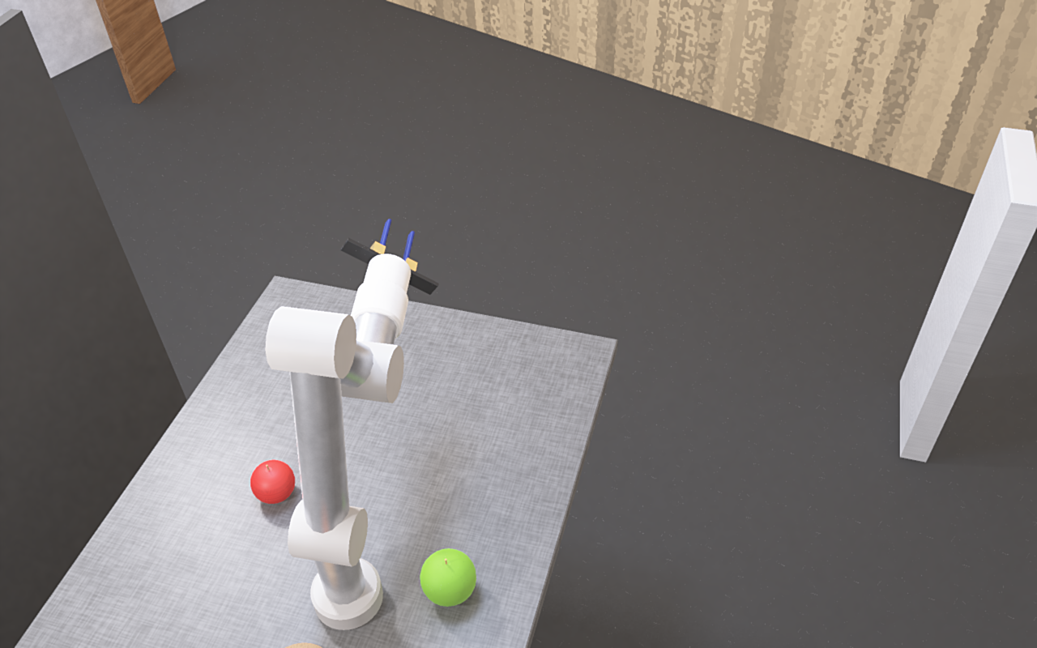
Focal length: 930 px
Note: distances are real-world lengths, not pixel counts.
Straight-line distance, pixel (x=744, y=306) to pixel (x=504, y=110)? 1.29 m.
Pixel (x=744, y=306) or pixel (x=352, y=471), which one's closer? Pixel (x=352, y=471).
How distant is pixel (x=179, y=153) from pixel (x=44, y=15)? 0.90 m.
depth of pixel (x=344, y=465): 1.08 m.
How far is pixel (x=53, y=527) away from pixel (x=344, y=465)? 0.98 m.
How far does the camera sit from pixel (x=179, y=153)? 3.35 m.
